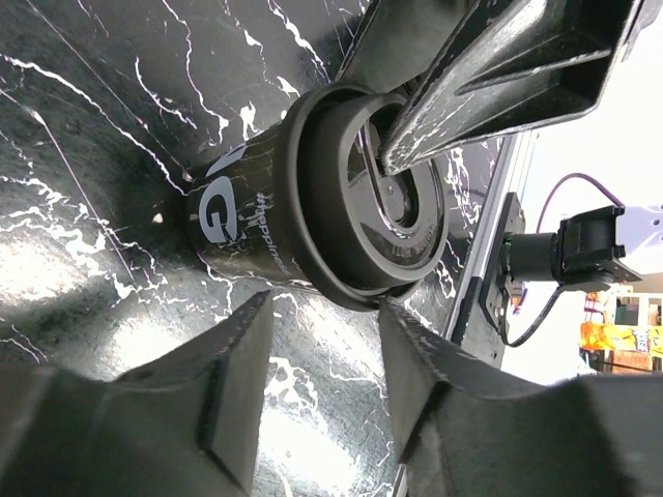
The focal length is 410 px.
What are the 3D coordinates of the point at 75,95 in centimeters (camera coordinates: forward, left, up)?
(16.7, 10.8, 6.6)

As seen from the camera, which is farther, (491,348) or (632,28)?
(491,348)

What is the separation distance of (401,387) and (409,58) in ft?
0.45

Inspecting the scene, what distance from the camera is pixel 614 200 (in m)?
0.45

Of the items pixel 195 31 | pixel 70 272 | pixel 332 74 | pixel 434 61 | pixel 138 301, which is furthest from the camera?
pixel 332 74

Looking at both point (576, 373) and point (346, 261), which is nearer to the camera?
point (346, 261)

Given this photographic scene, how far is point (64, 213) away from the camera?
0.535 feet

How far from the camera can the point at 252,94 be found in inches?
9.37

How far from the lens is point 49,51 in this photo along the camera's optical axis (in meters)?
0.16

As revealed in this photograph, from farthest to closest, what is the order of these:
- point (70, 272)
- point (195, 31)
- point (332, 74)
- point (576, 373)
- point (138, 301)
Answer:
point (576, 373) → point (332, 74) → point (195, 31) → point (138, 301) → point (70, 272)

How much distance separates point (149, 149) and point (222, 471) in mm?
161

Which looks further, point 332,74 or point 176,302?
point 332,74

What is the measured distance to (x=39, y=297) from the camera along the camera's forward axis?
15.6cm

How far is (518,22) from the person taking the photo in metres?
0.12

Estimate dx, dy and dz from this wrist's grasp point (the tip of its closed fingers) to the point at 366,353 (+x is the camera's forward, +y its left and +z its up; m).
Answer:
(0.164, -0.028, -0.059)

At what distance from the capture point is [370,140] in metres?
0.14

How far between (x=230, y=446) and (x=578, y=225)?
1.609 feet

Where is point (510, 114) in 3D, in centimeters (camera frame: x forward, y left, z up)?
(15.3, -6.8, 5.3)

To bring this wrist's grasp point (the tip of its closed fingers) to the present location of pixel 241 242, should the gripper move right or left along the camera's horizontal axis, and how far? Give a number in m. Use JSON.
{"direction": "left", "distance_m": 0.035}

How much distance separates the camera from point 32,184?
15.5 centimetres

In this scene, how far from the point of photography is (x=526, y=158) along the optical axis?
652mm

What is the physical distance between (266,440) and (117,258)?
0.14 m

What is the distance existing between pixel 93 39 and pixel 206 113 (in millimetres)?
58

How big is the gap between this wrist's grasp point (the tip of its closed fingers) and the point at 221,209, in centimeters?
6.2

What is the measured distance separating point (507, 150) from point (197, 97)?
50.6 cm

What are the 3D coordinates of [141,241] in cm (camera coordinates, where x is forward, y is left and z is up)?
(18.6, 8.9, 0.5)

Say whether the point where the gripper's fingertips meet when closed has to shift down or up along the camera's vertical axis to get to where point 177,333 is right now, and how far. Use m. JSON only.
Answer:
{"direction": "down", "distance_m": 0.021}
